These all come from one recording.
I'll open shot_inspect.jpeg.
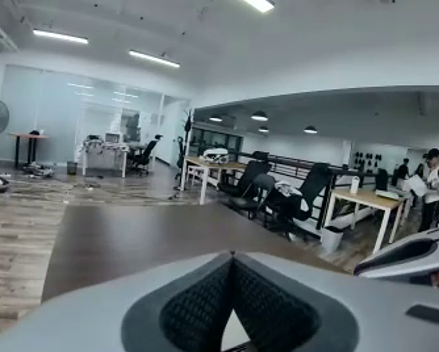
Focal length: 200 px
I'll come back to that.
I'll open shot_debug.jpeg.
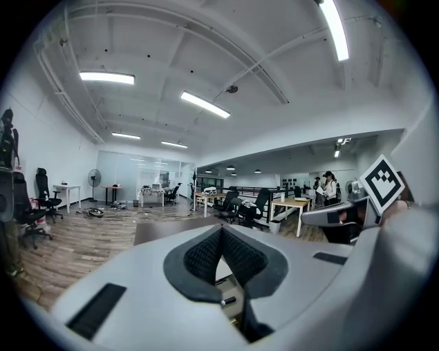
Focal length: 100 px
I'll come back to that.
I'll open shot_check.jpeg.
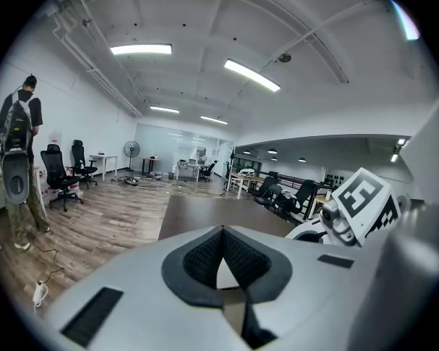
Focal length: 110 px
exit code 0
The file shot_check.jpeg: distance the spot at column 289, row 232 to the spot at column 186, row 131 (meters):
5.28
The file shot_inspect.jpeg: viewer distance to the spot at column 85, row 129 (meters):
4.21
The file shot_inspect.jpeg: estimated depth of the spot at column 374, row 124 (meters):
4.30
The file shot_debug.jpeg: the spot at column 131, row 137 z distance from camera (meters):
3.13
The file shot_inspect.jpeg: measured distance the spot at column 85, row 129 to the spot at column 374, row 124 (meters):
7.39
